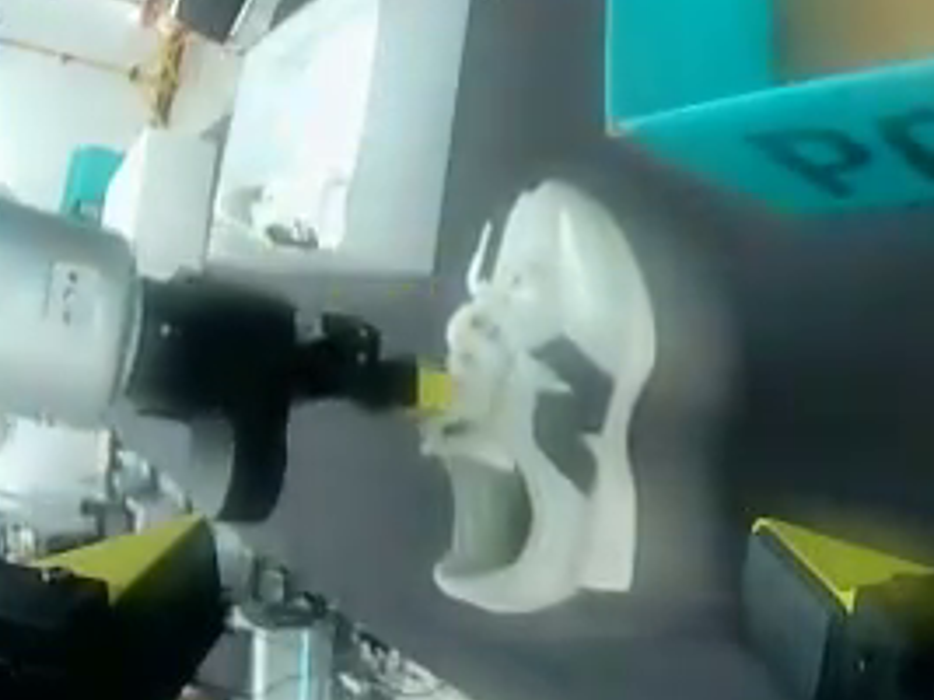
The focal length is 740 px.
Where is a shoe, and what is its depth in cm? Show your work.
Pixel: (550, 341)
Edge pixels: (519, 609), (559, 184)
Apparent size = √((559 - 519)² + (609 - 184)²) = 427 px
Actual size ≈ 27.8 cm
Depth = focal length · actual size / apparent size = 740 · 27.8 / 427 = 48.2 cm
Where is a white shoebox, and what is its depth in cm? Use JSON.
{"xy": [379, 113], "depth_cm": 64.0}
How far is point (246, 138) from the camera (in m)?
0.904
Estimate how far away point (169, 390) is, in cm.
31.7
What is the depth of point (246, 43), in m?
1.827
